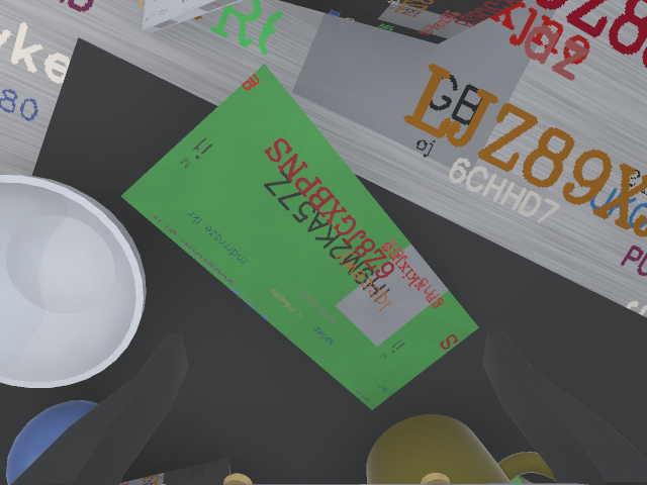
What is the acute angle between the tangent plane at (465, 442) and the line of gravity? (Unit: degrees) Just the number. 6
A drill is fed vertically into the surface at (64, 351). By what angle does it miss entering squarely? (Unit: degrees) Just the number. 57
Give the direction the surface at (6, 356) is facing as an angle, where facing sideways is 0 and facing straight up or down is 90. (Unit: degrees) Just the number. 20
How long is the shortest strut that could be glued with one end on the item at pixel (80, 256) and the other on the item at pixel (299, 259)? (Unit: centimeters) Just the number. 1.1
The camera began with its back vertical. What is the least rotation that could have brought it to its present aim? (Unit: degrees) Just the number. 74
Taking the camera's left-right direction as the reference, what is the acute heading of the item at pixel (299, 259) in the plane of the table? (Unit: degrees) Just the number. 50
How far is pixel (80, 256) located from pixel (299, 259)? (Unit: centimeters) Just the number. 10.4
